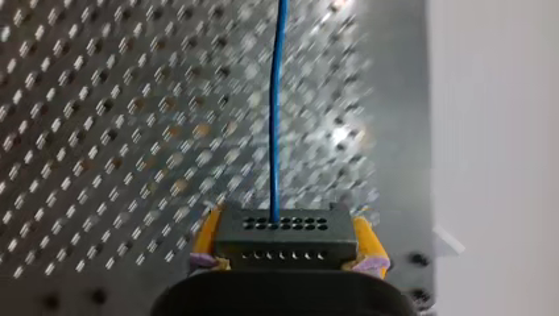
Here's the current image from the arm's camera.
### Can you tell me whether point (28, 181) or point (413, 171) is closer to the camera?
Point (28, 181)

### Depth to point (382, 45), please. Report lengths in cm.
28.8 centimeters

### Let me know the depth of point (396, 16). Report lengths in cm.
28.7 centimeters

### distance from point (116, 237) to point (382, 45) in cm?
23.3 centimeters

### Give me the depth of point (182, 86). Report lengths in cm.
26.9 centimeters

